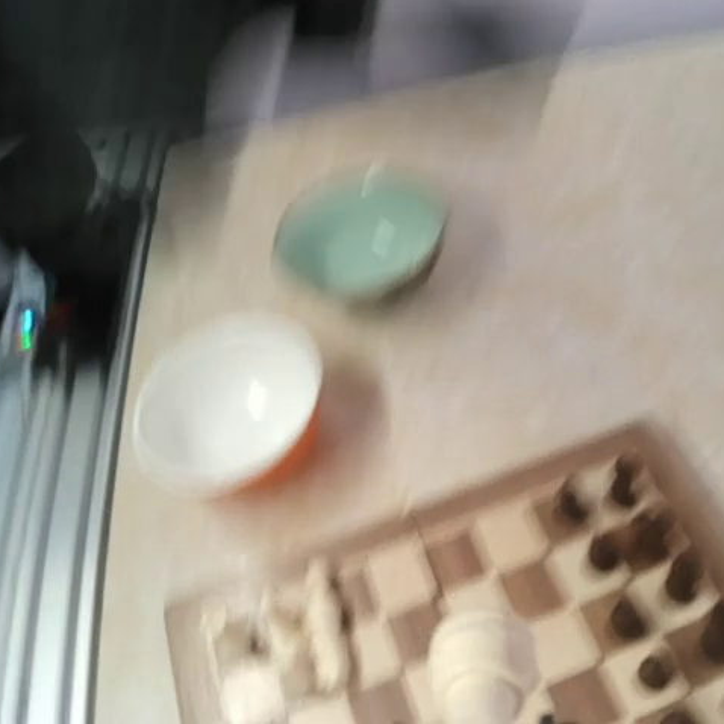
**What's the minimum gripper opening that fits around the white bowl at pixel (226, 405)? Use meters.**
about 0.118 meters

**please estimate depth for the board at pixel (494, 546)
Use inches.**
about 15.1 inches

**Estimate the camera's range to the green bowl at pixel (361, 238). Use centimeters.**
about 54.5 centimeters

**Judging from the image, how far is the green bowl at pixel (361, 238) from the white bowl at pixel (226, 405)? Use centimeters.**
about 15.3 centimeters

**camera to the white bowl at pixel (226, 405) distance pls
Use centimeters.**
about 48.3 centimeters

